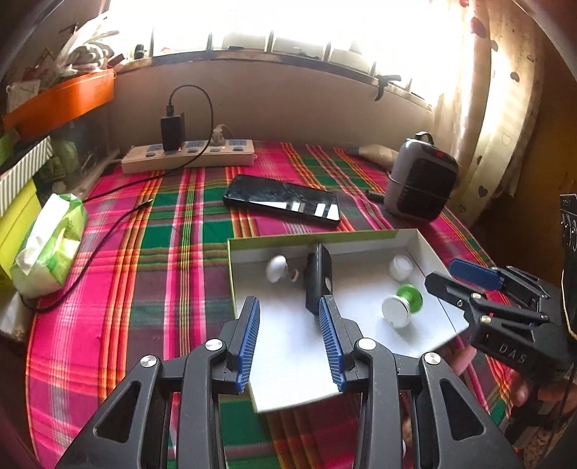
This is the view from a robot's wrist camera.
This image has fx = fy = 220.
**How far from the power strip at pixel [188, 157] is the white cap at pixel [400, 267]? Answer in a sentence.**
distance from the white cap at pixel [400, 267] to the power strip at pixel [188, 157] is roughly 36.6 cm

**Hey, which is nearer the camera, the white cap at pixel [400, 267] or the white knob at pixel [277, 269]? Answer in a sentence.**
Comparing the white cap at pixel [400, 267] with the white knob at pixel [277, 269], the nearer to the camera is the white knob.

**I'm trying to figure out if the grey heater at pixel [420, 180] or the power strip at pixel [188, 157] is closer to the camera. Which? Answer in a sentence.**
Between the grey heater at pixel [420, 180] and the power strip at pixel [188, 157], the one closer to the camera is the grey heater.

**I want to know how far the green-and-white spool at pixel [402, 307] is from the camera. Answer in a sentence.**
The distance from the camera to the green-and-white spool at pixel [402, 307] comes out to 17.5 cm.

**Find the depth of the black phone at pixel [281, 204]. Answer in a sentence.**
Along the camera's viewing axis, the black phone at pixel [281, 204] is 29.1 cm out.

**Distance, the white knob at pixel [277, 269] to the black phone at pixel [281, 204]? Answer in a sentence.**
The vector from the white knob at pixel [277, 269] to the black phone at pixel [281, 204] has a length of 11.9 cm.

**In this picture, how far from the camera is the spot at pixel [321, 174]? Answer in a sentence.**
From where the picture was taken, the spot at pixel [321, 174] is about 40.5 cm away.

